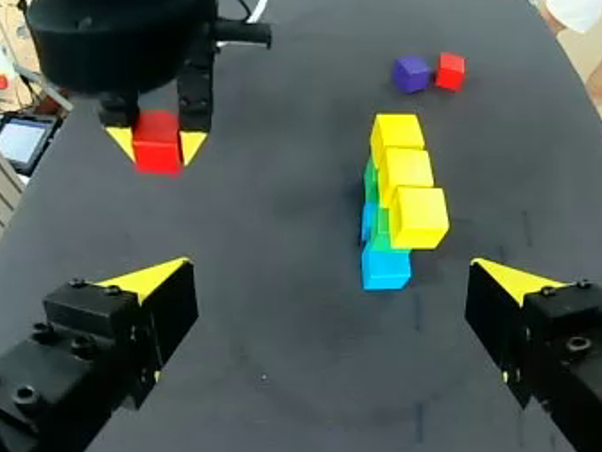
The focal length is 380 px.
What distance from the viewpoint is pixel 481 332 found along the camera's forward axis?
0.10 meters

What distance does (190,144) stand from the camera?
23.6 cm

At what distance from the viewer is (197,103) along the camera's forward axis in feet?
0.71

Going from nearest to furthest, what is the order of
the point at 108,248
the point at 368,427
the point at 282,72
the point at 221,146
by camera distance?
the point at 368,427
the point at 108,248
the point at 221,146
the point at 282,72

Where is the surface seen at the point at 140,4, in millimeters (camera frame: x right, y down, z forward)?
(-57, -70, 103)

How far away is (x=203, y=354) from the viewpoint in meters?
0.26

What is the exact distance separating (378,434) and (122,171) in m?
0.31

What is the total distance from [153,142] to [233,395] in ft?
0.59

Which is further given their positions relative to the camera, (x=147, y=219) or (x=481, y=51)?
(x=481, y=51)

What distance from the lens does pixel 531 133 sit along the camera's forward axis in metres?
0.37

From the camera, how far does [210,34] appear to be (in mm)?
173

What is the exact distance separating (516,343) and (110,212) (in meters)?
0.33

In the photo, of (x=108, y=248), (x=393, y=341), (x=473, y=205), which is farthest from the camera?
(x=473, y=205)

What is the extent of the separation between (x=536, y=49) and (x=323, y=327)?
0.52 m

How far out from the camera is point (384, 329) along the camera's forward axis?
0.902ft

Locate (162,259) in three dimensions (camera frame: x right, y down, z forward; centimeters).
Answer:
(-11.3, 3.1, 29.7)

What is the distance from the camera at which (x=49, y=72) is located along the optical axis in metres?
0.10

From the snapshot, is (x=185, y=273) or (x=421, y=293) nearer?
(x=185, y=273)

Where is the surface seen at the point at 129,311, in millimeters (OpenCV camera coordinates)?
(-38, 21, 79)

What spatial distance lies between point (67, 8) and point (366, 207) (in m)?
0.25

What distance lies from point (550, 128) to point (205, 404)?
45.8 cm

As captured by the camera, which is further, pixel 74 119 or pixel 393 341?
pixel 74 119

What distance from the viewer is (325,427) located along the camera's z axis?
0.24m
